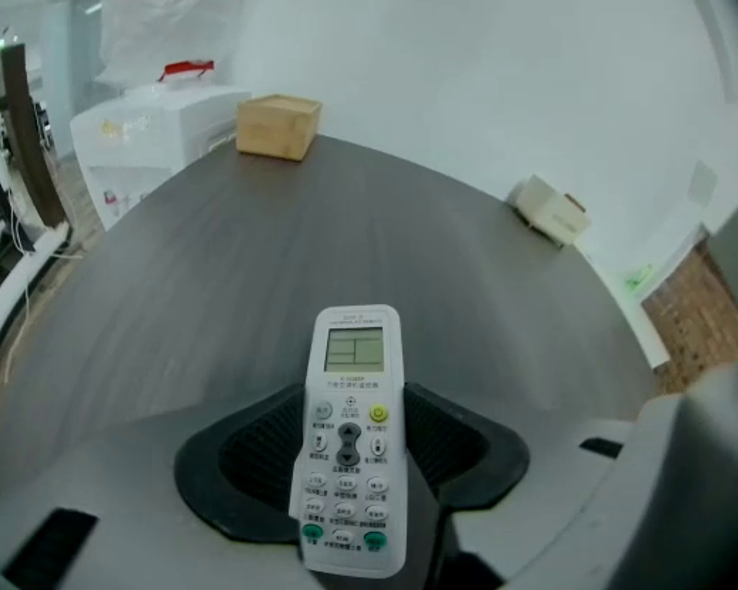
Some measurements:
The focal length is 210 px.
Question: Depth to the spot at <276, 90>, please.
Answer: I'd say 13.7 in.

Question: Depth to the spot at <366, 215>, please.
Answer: I'd say 10.3 in.

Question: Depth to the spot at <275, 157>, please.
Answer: I'd say 11.8 in.

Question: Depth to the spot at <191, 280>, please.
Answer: I'd say 5.1 in.

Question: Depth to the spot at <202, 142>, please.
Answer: I'd say 9.8 in.

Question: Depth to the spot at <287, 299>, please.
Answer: I'd say 6.0 in.

